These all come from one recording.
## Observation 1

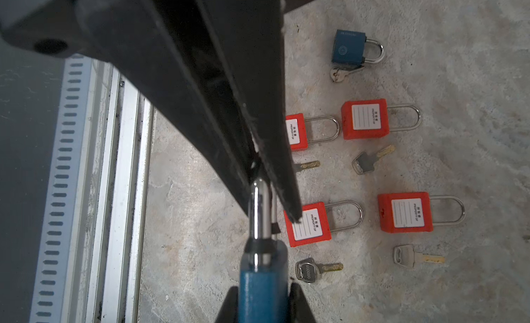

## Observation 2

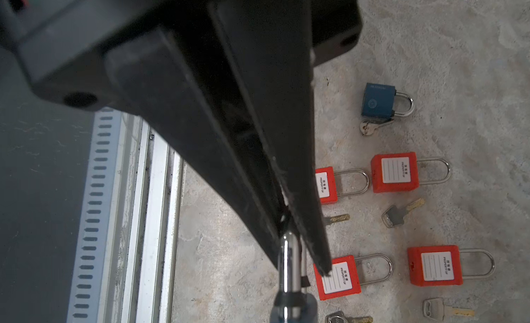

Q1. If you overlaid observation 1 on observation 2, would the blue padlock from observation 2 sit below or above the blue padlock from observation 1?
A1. below

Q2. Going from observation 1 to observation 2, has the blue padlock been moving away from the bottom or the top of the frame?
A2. the top

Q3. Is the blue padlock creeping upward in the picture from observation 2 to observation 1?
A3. yes

